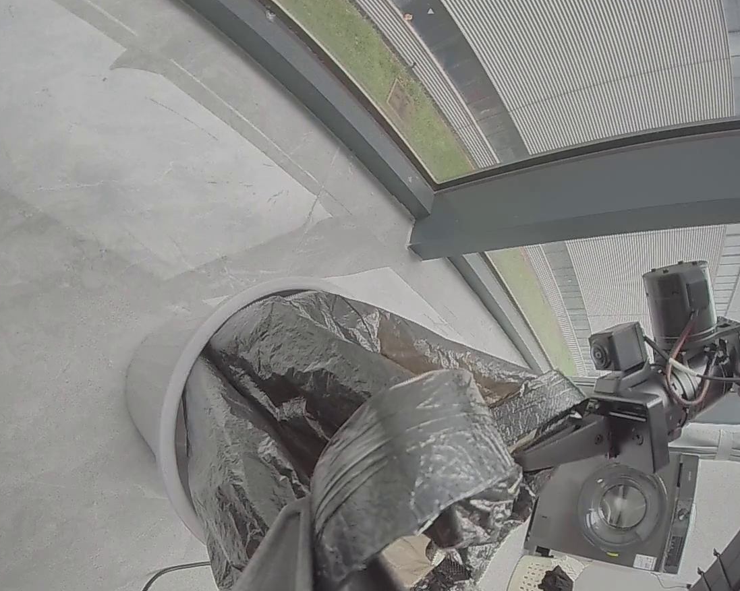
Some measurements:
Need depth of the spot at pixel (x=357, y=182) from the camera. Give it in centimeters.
I'd say 68.4 centimeters.
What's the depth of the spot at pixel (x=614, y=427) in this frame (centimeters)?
It's about 22.2 centimeters away.
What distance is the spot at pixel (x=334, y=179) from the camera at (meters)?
About 0.636 meters from the camera.
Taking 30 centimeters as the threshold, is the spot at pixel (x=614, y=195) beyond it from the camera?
Yes
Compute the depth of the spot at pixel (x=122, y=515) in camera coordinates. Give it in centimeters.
Approximately 30.6 centimeters.
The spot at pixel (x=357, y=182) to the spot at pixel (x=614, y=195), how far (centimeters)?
~47.1 centimeters
